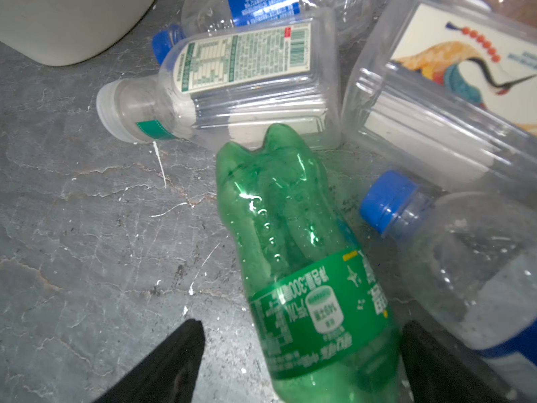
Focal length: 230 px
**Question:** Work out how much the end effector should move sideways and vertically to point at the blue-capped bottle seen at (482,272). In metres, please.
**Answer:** right 0.066, then up 0.030

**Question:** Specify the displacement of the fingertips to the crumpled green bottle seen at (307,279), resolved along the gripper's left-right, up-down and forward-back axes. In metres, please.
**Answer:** right 0.003, then up 0.026, then forward 0.001

